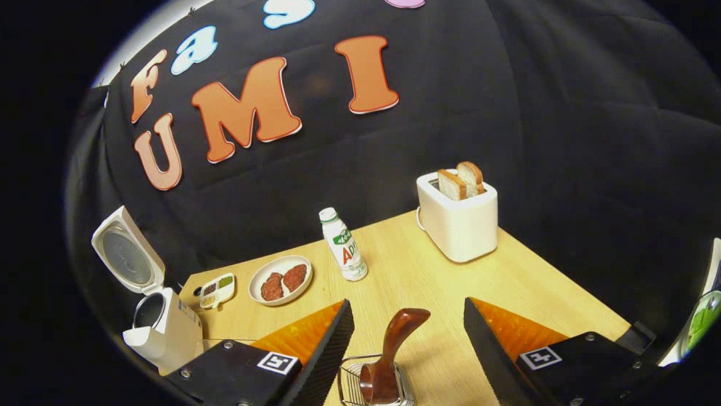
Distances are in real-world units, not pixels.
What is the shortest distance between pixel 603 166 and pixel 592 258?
377 millimetres

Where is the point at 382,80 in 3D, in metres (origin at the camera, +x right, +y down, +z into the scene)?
(0.051, -0.432, 0.631)

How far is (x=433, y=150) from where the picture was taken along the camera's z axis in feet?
2.401

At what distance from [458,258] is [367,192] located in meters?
0.421

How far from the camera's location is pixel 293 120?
667mm

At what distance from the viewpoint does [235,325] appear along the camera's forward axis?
463 millimetres

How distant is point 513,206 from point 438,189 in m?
0.547

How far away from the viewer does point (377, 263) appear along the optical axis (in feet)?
1.829

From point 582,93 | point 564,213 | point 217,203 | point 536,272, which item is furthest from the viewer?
point 217,203

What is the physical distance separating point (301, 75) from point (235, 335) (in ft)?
2.750

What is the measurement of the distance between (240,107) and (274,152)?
0.217m

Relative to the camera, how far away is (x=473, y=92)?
647 millimetres

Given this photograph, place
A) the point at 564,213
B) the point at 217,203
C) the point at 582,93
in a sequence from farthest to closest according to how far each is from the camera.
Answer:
the point at 217,203, the point at 564,213, the point at 582,93

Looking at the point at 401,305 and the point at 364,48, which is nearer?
the point at 401,305

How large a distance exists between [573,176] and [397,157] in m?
0.614

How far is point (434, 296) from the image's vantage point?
393mm

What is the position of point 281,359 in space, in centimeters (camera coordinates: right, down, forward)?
(-3.8, 7.2, 7.2)

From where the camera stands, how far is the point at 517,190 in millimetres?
806

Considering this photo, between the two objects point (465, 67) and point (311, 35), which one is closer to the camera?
point (311, 35)

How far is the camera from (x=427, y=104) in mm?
666

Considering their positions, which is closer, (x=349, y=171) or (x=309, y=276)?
(x=309, y=276)

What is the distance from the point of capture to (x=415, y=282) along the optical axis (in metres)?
0.448

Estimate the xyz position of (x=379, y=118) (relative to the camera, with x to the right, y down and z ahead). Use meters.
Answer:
(0.052, -0.297, 0.683)
